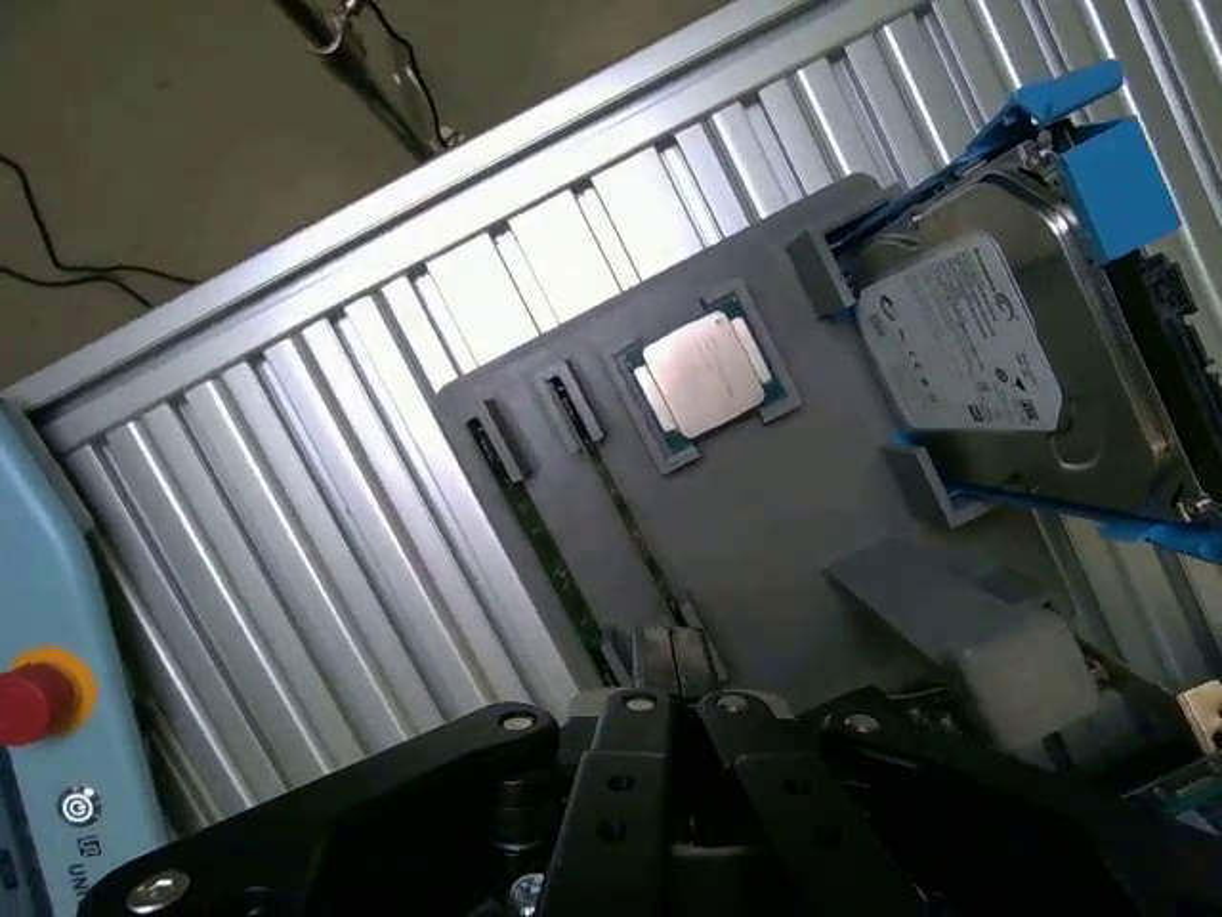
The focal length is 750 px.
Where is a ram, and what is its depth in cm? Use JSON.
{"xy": [615, 514], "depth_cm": 32.1}
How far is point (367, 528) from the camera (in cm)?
33.1
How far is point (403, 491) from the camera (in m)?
0.330
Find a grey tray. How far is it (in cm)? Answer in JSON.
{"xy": [776, 526], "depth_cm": 32.1}
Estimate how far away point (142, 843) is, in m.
0.308
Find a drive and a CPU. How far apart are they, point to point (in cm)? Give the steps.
Drive: at (984, 362), depth ≈ 22.6 cm
CPU: at (703, 373), depth ≈ 30.2 cm
Offset in the image plane ≈ 7.6 cm
Depth offset = 30.2 − 22.6 = 7.6 cm
Straight-line distance = √(offset in the image plane² + depth offset²) = √(7.6² + 7.6²) = 10.7 cm
